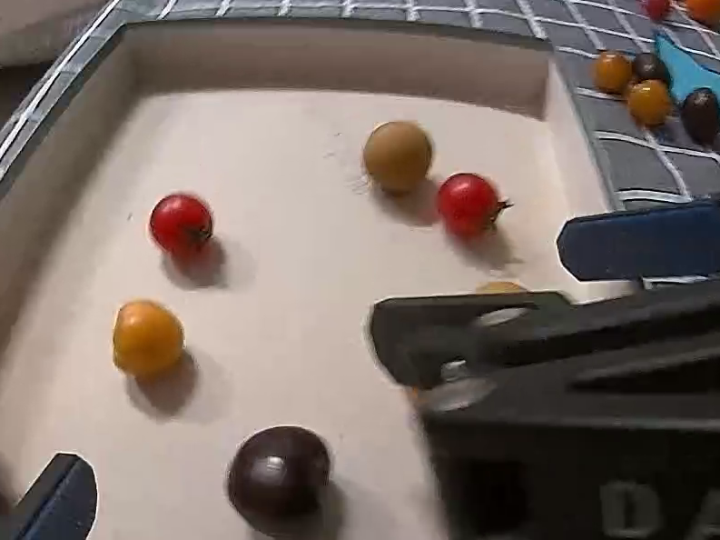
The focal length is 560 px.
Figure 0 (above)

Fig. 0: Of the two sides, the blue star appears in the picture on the right.
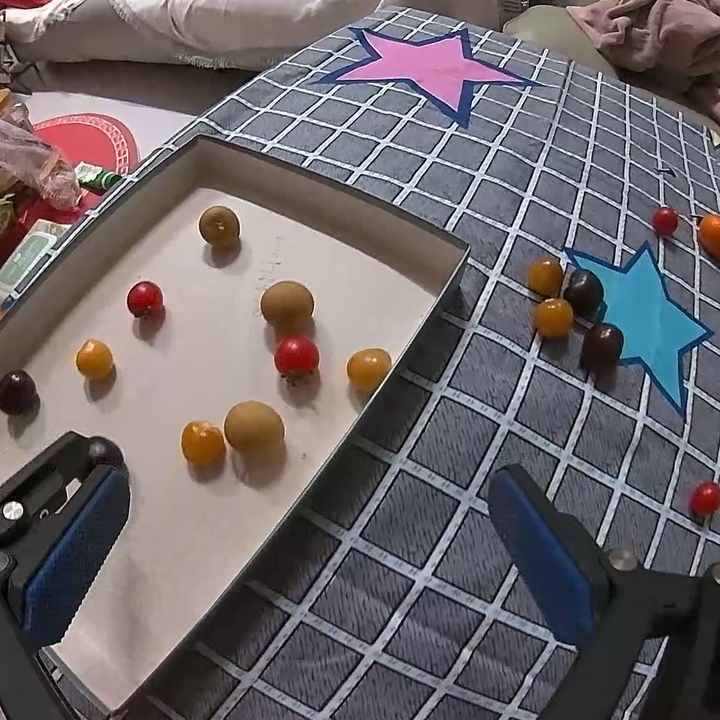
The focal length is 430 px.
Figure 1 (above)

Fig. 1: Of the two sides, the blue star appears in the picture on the right.
